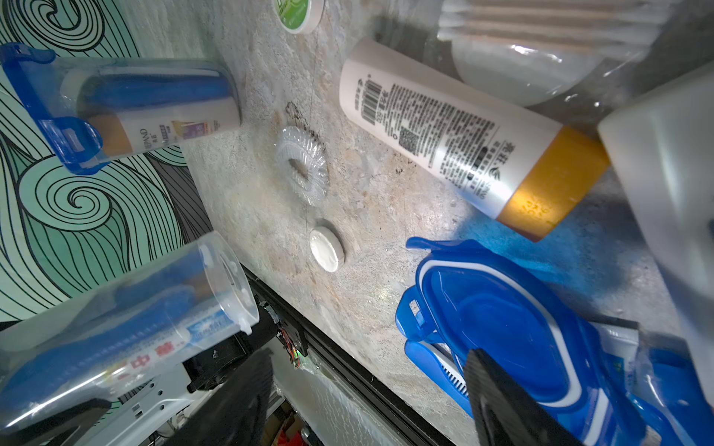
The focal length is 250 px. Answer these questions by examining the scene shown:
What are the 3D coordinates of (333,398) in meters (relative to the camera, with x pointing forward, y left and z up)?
(0.436, 0.052, -0.290)

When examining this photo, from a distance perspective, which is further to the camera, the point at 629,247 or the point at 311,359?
the point at 311,359

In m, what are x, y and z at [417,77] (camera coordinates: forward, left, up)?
(0.111, -0.024, 0.059)

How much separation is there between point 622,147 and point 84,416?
330 mm

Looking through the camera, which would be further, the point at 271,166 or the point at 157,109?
the point at 271,166

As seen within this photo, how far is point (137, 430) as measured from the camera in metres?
0.342

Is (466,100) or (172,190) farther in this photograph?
(172,190)

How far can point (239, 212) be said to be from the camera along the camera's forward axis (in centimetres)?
43.1

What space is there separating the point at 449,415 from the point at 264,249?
327 mm

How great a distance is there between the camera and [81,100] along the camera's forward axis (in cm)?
18.8

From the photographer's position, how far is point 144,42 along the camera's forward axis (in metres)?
0.443

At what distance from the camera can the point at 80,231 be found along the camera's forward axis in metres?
0.504

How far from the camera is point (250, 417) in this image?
3.48 inches

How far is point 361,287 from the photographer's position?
0.799 ft

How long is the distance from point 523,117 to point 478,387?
0.092m

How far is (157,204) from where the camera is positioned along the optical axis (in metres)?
0.581

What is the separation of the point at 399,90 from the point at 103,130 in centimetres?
24.4
